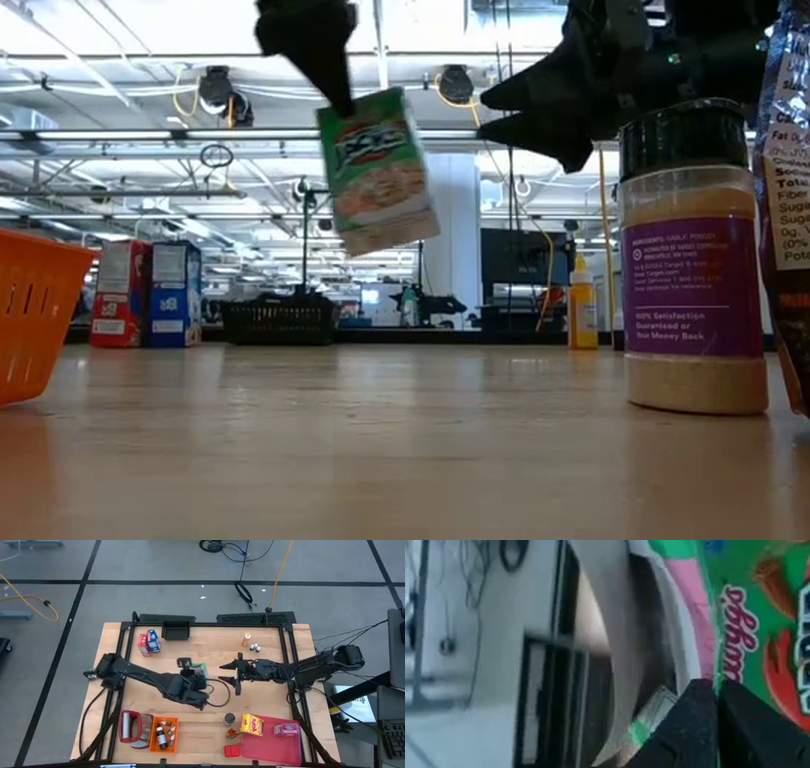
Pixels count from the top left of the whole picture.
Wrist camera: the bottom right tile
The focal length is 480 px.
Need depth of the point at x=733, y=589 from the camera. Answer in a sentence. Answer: From the lens, the point at x=733, y=589 is about 10.8 cm away.
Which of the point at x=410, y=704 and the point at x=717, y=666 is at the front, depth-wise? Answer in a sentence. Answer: Comparing the point at x=410, y=704 with the point at x=717, y=666, the nearer to the camera is the point at x=717, y=666.
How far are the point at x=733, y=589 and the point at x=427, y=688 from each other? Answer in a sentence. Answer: From the point at x=733, y=589 to the point at x=427, y=688 it is 324.1 cm.
